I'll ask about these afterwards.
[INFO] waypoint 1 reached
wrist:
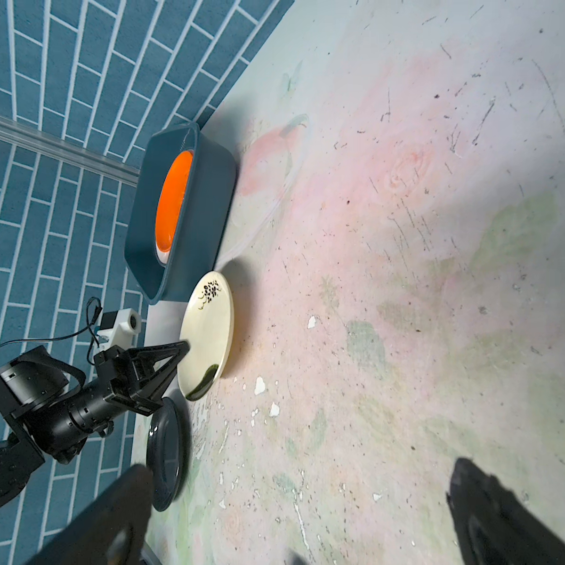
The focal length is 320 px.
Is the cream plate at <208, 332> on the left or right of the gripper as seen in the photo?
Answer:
left
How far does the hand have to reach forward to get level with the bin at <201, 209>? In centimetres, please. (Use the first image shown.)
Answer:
37
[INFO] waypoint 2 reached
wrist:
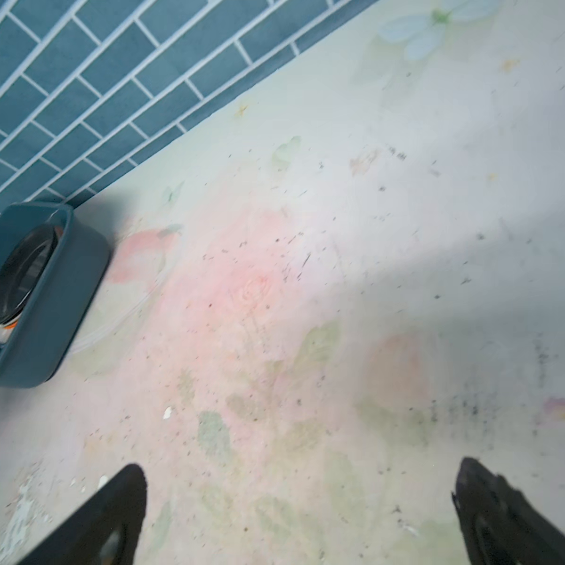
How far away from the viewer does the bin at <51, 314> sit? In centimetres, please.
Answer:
40
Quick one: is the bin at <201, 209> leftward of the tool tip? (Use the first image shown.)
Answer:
yes
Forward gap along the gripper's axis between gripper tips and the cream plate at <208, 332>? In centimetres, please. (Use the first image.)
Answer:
30
